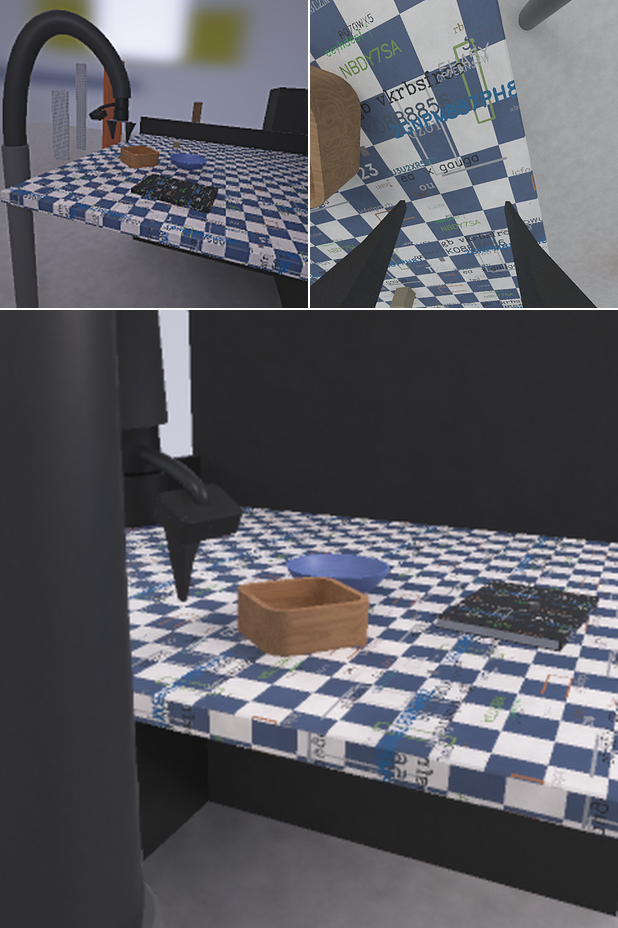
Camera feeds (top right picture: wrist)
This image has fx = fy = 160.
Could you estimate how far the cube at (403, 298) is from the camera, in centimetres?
roughly 28.5 centimetres
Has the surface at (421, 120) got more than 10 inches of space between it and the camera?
no
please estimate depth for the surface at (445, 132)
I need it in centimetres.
roughly 15.1 centimetres
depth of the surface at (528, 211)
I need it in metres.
roughly 0.192 metres
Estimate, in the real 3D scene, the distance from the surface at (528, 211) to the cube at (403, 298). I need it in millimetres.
roughly 284 millimetres
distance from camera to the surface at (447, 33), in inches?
roughly 4.5 inches
